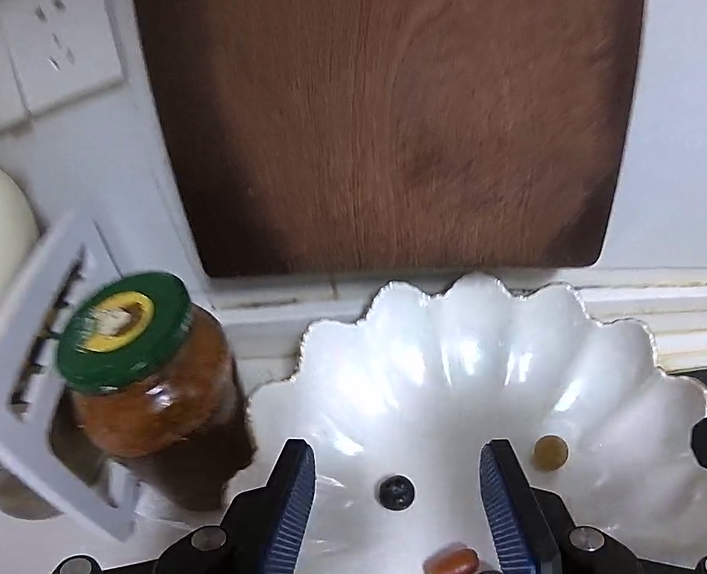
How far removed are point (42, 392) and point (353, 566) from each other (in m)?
0.204

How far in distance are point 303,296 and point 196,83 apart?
0.620 feet

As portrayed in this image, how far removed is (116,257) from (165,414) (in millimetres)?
183

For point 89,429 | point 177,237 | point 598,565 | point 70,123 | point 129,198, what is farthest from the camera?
point 177,237

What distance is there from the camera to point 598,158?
237 millimetres

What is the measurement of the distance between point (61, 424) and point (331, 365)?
178mm

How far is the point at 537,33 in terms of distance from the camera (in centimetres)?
20.0

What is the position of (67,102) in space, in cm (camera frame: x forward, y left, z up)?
(25.6, 19.5, 12.8)

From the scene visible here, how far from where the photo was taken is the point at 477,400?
0.318 metres

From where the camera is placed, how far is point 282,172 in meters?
0.263

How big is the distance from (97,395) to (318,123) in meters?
0.181

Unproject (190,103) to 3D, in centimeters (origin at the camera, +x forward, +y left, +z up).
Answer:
(23.6, 9.2, 10.3)

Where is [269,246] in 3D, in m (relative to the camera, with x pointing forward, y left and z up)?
(0.296, 0.054, 0.026)

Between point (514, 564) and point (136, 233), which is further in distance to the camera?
point (136, 233)

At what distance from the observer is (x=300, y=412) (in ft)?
0.924

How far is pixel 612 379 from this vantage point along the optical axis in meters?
0.284

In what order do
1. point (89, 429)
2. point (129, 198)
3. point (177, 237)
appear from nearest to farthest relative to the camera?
point (89, 429) < point (129, 198) < point (177, 237)

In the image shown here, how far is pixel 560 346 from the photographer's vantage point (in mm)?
310

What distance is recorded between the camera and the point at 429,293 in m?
0.343

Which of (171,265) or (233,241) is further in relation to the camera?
(171,265)

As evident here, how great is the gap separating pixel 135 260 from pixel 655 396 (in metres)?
0.394

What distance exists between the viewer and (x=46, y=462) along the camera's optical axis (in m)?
0.202
